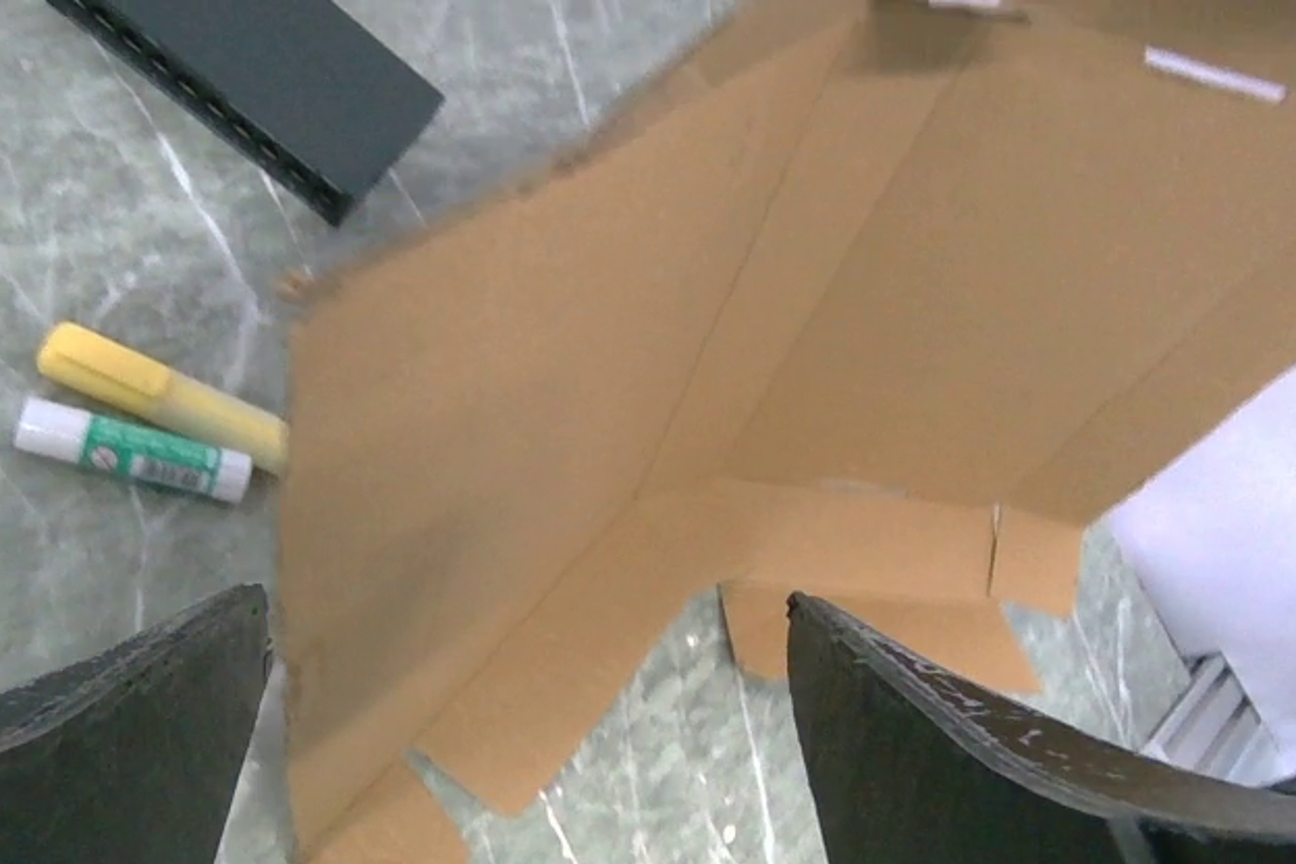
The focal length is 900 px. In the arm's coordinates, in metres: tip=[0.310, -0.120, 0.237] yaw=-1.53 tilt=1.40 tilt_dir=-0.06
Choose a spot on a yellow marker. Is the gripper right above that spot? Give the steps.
Yellow marker: pixel (94, 364)
Spot straight below the gripper: (300, 752)
Gap right in the image ~ -0.081 m
Gap up in the image ~ 0.146 m
Image right, in the arm's axes = (cos(yaw), sin(yaw)) = (cos(-1.53), sin(-1.53)) = (0.041, -0.999)
Image up, in the arm's axes = (-sin(yaw), cos(yaw)) = (0.999, 0.041)
Move = gap right * image right + gap up * image up = -0.081 * (0.041, -0.999) + 0.146 * (0.999, 0.041) = (0.143, 0.087) m
Target = tip + move = (0.310, -0.120) + (0.143, 0.087) = (0.453, -0.033) m
Length of the move = sqrt(0.143**2 + 0.087**2) = 0.167 m
Lined up (within 0.02 m)? 0.167 >= 0.02, so no
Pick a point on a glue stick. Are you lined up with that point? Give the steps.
Glue stick: pixel (65, 435)
Spot straight below the gripper: (300, 752)
Gap right in the image ~ -0.083 m
Gap up in the image ~ 0.114 m
Image right, in the arm's axes = (cos(yaw), sin(yaw)) = (cos(-1.53), sin(-1.53)) = (0.041, -0.999)
Image up, in the arm's axes = (-sin(yaw), cos(yaw)) = (0.999, 0.041)
Move = gap right * image right + gap up * image up = -0.083 * (0.041, -0.999) + 0.114 * (0.999, 0.041) = (0.110, 0.088) m
Target = tip + move = (0.310, -0.120) + (0.110, 0.088) = (0.420, -0.032) m
Length of the move = sqrt(0.110**2 + 0.088**2) = 0.141 m
Lined up (within 0.02 m)? 0.141 >= 0.02, so no
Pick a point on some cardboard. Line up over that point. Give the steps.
Cardboard: pixel (811, 347)
Spot straight below the gripper: (300, 752)
Gap right in the image ~ 0.205 m
Gap up in the image ~ 0.210 m
Image right, in the arm's axes = (cos(yaw), sin(yaw)) = (cos(-1.53), sin(-1.53)) = (0.041, -0.999)
Image up, in the arm's axes = (-sin(yaw), cos(yaw)) = (0.999, 0.041)
Move = gap right * image right + gap up * image up = 0.205 * (0.041, -0.999) + 0.210 * (0.999, 0.041) = (0.218, -0.196) m
Target = tip + move = (0.310, -0.120) + (0.218, -0.196) = (0.528, -0.316) m
Length of the move = sqrt(0.218**2 + (-0.196)**2) = 0.293 m
Lined up before moving (within 0.02 m)? 0.293 >= 0.02, so no
